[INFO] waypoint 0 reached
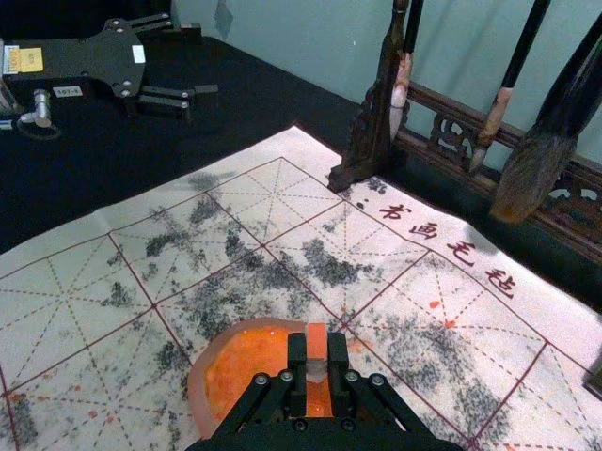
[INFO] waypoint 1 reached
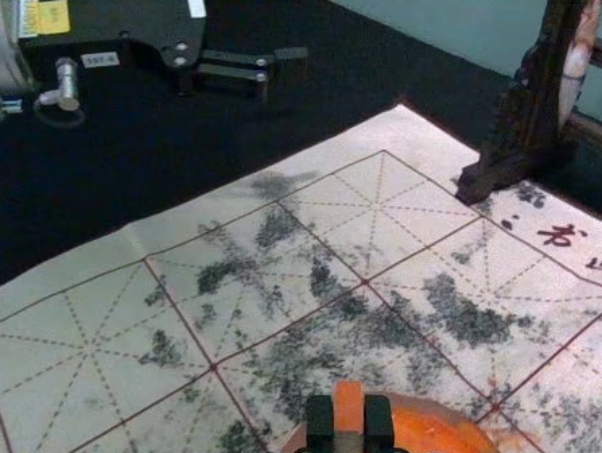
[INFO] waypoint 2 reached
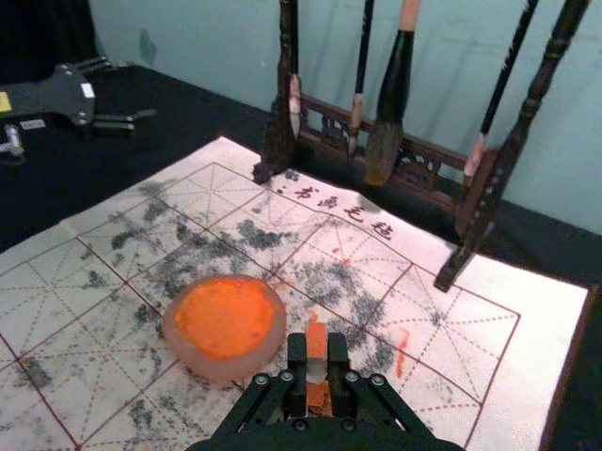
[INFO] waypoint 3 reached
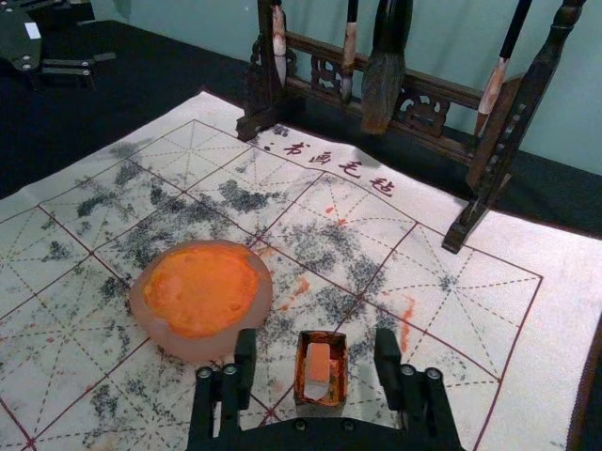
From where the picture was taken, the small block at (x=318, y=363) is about 20.5 cm away.
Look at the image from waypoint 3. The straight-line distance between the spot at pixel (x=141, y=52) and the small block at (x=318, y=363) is 61.4 cm.
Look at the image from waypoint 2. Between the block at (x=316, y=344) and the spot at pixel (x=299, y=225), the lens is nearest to the block at (x=316, y=344).
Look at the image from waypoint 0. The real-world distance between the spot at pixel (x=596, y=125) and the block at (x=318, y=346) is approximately 32.4 cm.
